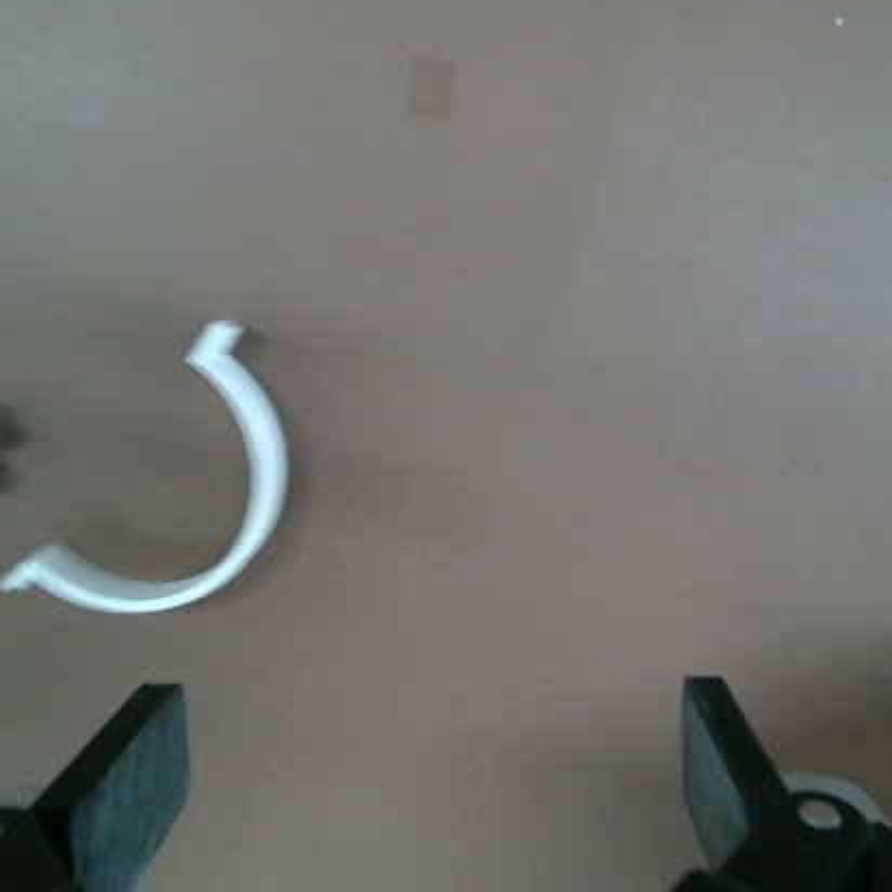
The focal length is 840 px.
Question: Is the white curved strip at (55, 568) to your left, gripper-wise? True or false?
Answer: true

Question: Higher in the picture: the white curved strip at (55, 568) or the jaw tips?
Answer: the white curved strip at (55, 568)

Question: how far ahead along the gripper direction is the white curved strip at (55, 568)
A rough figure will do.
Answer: approximately 30 cm

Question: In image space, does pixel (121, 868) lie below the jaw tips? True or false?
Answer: true

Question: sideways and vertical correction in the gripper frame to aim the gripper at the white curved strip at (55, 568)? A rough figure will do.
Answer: left by 24 cm, down by 7 cm

